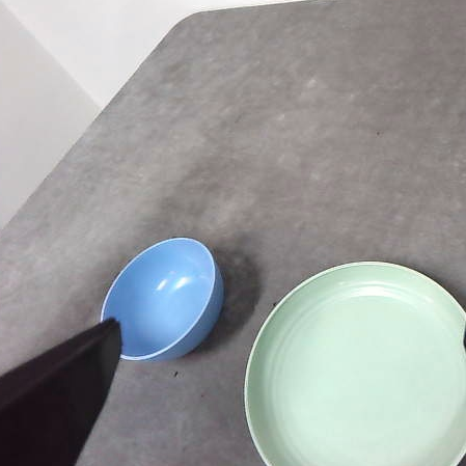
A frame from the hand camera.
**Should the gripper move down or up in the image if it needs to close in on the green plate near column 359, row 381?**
down

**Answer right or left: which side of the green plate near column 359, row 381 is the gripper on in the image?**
left

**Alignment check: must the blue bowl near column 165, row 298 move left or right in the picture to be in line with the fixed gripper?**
right

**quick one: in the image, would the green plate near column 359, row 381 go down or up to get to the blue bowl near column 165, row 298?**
up

